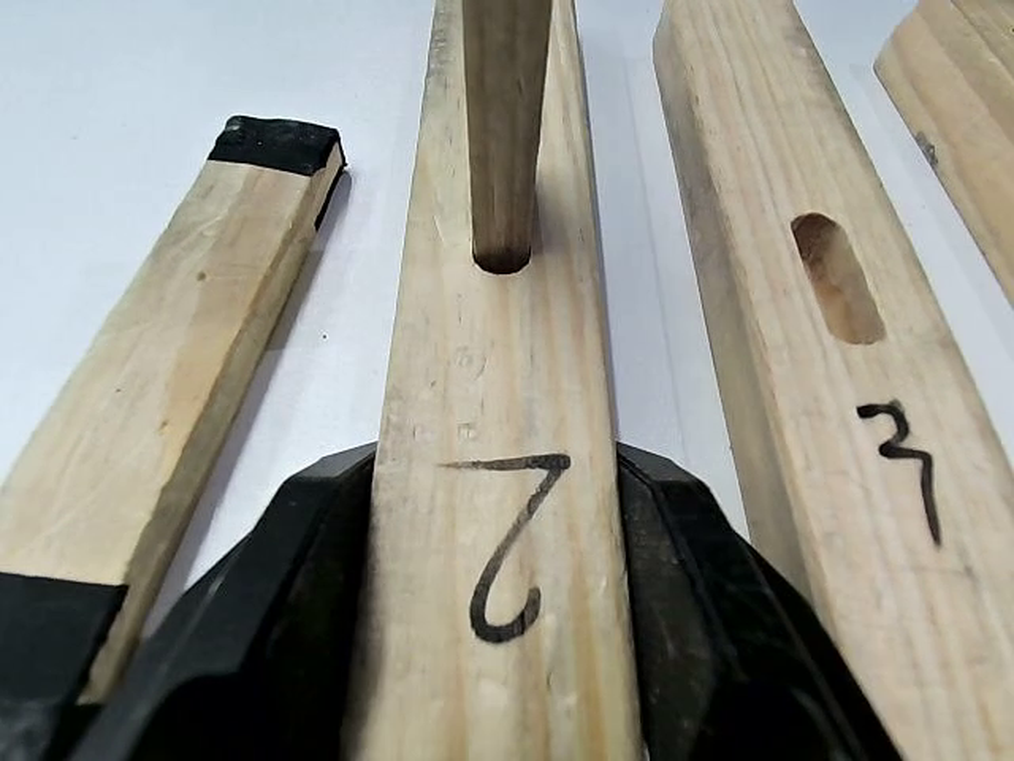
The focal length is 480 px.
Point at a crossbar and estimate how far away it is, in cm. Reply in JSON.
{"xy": [510, 113], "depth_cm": 7.1}
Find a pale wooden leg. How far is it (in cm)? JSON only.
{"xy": [490, 397], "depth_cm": 8.7}
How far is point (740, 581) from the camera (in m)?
0.06
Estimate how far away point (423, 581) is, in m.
0.07
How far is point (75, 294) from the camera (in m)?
0.11
